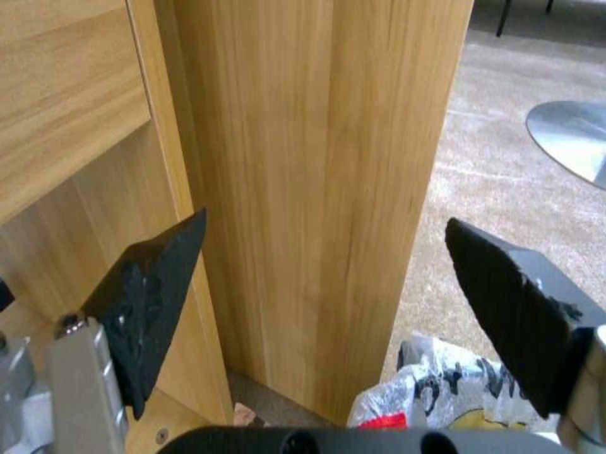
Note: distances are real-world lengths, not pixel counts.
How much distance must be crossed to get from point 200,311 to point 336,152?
141 millimetres

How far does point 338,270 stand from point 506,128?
1013mm

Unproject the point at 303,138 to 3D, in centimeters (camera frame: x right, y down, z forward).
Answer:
(0.2, -5.4, 24.1)

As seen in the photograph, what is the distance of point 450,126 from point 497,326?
1.072 metres

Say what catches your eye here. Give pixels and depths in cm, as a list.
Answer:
- liner (442, 390): 27.0 cm

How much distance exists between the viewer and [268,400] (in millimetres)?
448

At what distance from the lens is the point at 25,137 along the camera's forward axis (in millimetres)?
105

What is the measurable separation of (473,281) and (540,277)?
23 millimetres

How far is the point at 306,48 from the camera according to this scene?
0.208 m

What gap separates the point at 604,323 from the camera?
74mm

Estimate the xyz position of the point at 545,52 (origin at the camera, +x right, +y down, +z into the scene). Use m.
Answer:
(1.222, -0.670, 1.519)

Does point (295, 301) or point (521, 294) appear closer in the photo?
point (521, 294)

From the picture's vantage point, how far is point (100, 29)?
0.392 feet

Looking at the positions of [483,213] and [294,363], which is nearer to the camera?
[294,363]

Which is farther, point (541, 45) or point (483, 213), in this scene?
point (541, 45)

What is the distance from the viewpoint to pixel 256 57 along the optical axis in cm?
22.3

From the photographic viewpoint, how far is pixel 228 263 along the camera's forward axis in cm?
35.4

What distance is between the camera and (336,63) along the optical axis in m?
0.206
